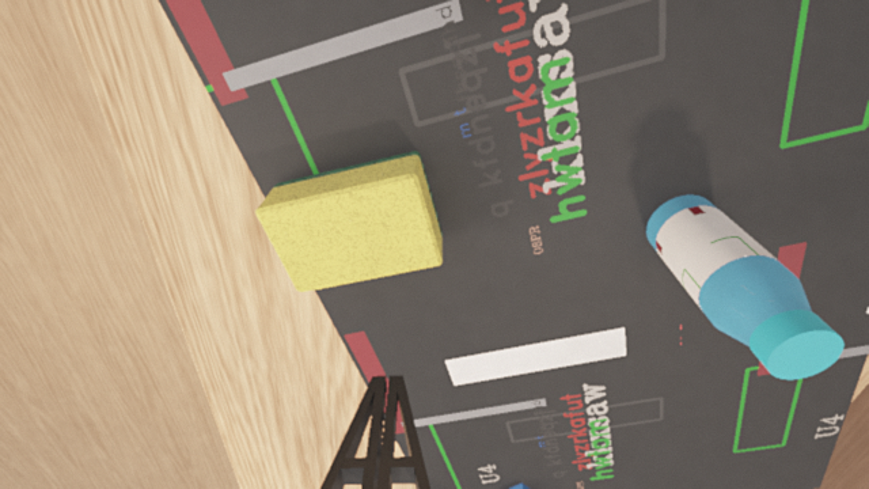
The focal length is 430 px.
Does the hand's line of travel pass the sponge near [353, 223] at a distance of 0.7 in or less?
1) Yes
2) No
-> 2
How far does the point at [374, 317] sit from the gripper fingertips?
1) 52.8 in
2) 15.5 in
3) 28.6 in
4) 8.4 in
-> 4
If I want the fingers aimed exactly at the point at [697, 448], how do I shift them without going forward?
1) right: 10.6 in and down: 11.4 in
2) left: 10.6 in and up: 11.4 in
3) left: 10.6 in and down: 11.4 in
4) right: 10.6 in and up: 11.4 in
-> 1
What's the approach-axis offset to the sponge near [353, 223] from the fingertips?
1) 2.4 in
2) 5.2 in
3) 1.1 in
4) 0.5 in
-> 2
